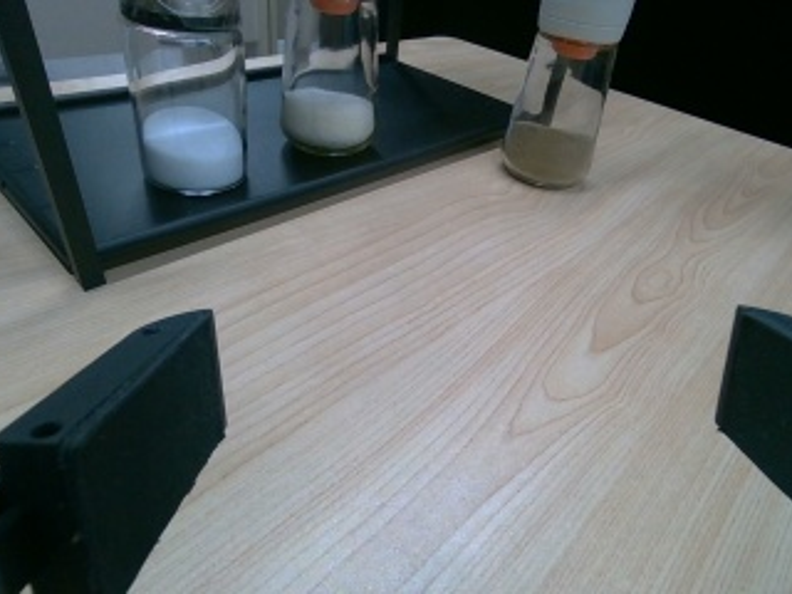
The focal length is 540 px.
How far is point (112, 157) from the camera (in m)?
0.329
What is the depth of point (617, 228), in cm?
35.5
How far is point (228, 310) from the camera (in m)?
0.235
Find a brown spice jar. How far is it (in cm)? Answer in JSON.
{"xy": [563, 97], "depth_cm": 35.4}
